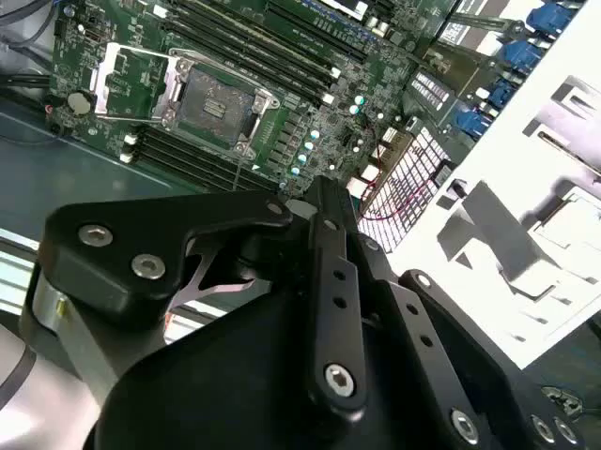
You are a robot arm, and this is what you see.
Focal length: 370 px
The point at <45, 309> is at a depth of 7.8 cm.
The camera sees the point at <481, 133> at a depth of 19.4 cm.
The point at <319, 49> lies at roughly 30.8 cm from the camera.
